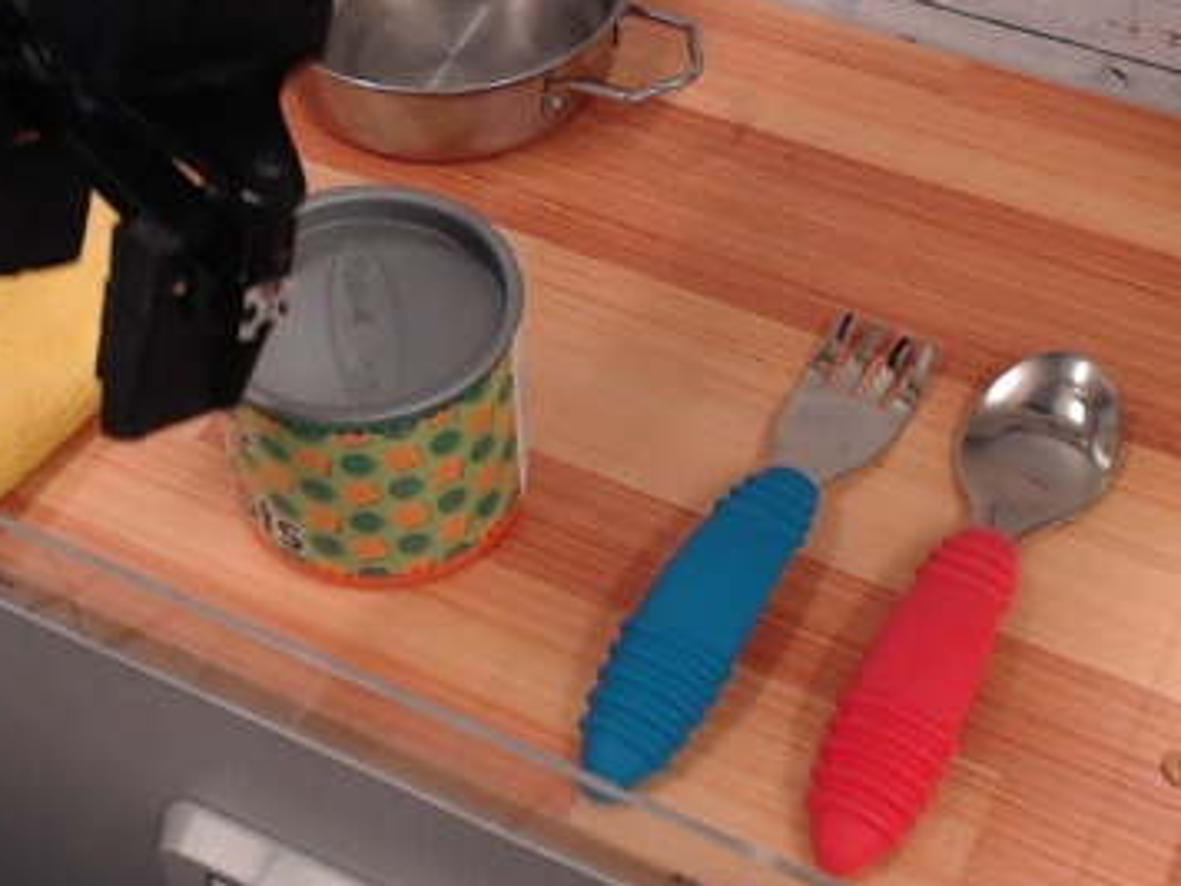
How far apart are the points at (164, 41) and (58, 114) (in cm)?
3.6
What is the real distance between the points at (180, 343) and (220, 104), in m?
0.045
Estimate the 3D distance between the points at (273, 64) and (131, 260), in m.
0.044
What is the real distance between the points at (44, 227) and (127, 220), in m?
0.069
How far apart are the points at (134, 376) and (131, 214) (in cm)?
2.8
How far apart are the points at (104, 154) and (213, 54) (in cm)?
2.7
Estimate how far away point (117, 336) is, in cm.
34.1
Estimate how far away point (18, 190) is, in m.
0.386
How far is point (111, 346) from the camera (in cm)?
34.5
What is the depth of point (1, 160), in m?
0.380
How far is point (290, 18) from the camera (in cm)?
35.0
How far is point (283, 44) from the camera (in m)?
0.353
